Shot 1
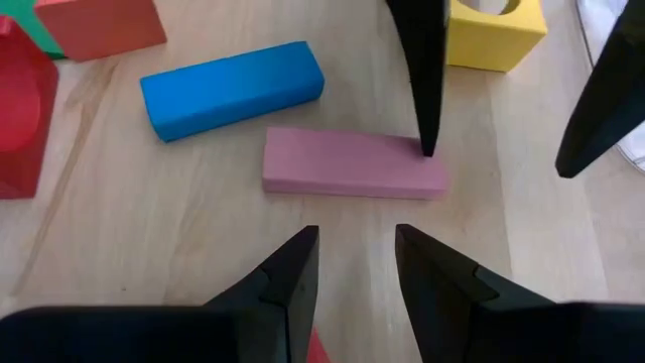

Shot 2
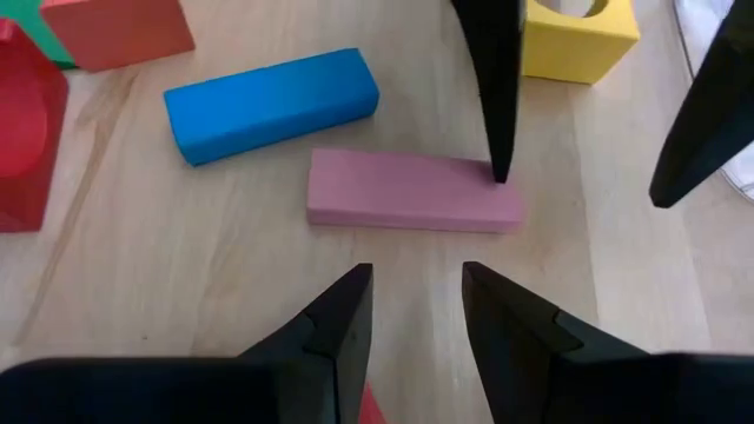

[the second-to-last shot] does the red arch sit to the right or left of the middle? Left
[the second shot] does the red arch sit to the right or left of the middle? Left
